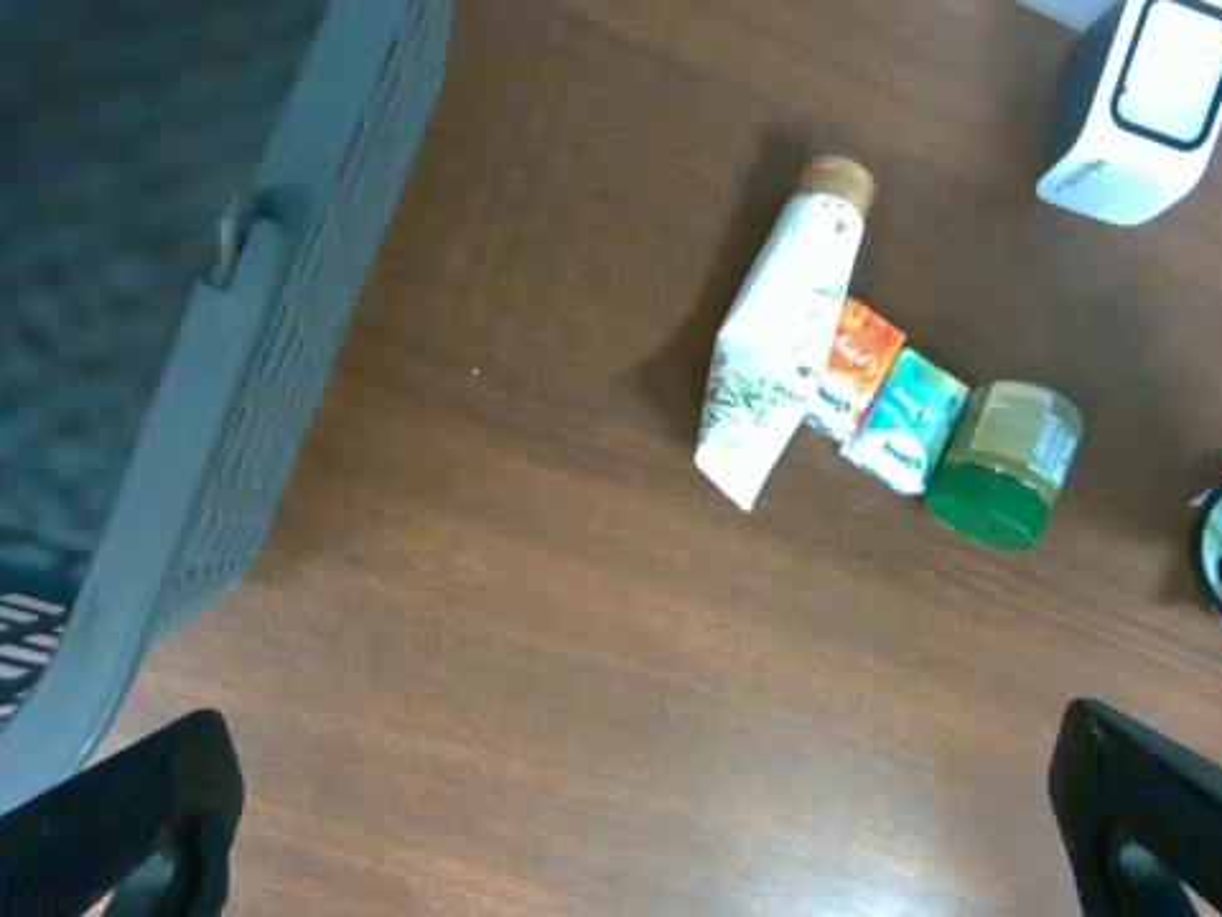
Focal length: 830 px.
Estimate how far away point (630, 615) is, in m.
0.47
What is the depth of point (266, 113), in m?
0.44
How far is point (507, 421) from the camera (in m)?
0.47
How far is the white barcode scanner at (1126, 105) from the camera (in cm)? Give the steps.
Physical size ≈ 10.4 cm
Opposite edges: (1056, 90), (1220, 126)
Size in the image = sqrt((1220 - 1056)^2 + (126 - 90)^2) = 168 px
Distance from the camera = focal length * physical size / size in the image = 830 * 10.4 / 168 = 51.4 cm
